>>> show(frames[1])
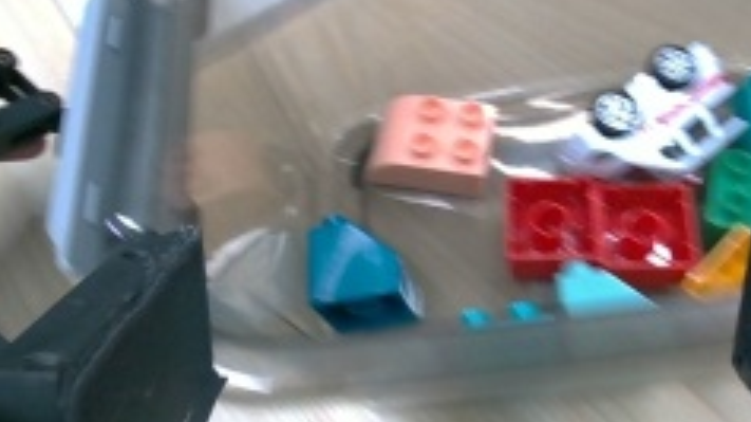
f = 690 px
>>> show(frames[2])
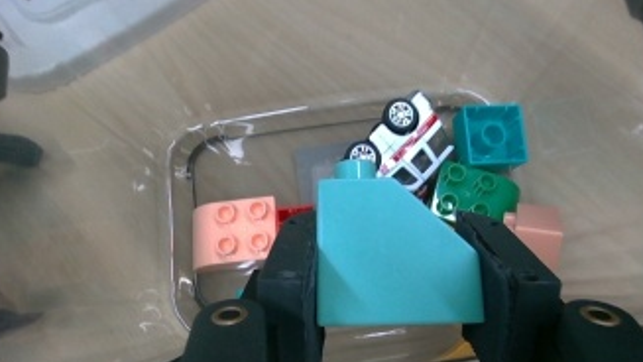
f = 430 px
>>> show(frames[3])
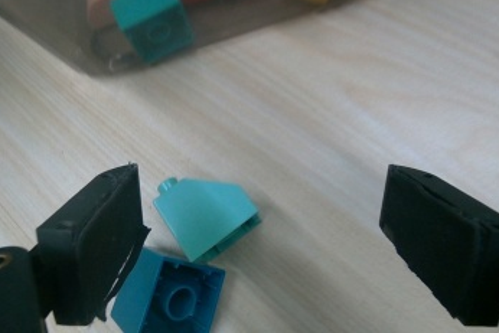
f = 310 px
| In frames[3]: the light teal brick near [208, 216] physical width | 0.031 m. |
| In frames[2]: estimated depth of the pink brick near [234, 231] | 0.212 m. |
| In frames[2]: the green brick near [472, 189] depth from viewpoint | 0.218 m. |
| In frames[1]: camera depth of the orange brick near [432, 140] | 0.266 m. |
